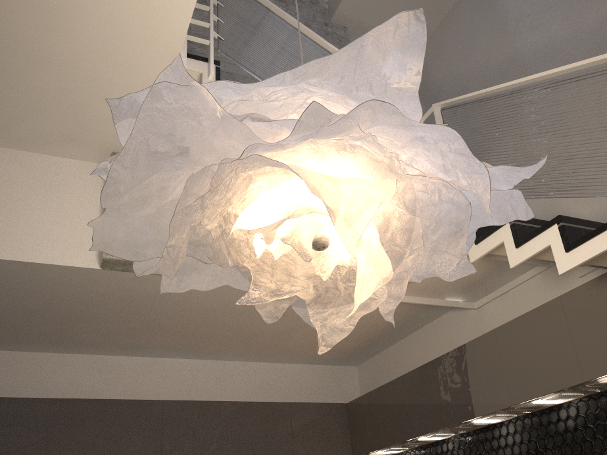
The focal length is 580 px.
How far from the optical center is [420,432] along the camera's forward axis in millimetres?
4550

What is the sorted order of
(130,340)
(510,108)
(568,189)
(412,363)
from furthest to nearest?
(412,363) > (130,340) > (510,108) > (568,189)

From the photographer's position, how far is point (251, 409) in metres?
5.31

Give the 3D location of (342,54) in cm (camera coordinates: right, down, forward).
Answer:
(7, -32, 111)

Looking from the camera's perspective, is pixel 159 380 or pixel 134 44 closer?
pixel 134 44

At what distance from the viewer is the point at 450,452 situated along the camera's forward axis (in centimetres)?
470

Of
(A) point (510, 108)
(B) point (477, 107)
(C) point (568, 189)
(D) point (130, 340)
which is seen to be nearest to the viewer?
(C) point (568, 189)

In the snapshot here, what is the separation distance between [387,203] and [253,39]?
2.66m

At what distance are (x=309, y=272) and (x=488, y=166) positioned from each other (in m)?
0.57

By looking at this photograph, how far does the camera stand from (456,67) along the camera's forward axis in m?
5.44

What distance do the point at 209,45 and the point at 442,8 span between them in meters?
2.91

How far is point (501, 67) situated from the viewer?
4846mm

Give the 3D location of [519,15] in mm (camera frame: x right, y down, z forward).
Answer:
(1727, -1688, 4731)

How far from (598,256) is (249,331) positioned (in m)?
3.08

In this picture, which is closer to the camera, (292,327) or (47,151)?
(47,151)

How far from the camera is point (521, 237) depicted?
313 cm

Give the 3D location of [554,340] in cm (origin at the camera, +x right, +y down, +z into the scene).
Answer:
(151, 68, 347)

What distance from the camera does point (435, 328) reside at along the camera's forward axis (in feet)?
16.9

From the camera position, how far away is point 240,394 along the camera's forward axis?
5.70m

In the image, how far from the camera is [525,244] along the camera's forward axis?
3072mm

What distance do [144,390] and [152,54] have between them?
3272 millimetres

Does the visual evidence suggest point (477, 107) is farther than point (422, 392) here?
No

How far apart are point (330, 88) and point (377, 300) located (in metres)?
0.61
